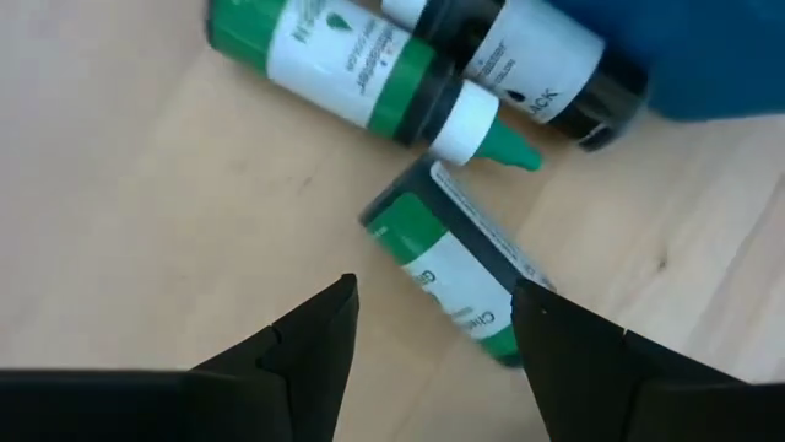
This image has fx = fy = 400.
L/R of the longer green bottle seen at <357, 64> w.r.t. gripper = Left
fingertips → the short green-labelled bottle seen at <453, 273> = 0.9 inches
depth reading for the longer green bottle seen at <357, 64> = 4.9 inches
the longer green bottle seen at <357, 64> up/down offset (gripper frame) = Up by 2.4 inches
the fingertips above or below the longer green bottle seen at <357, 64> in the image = Below
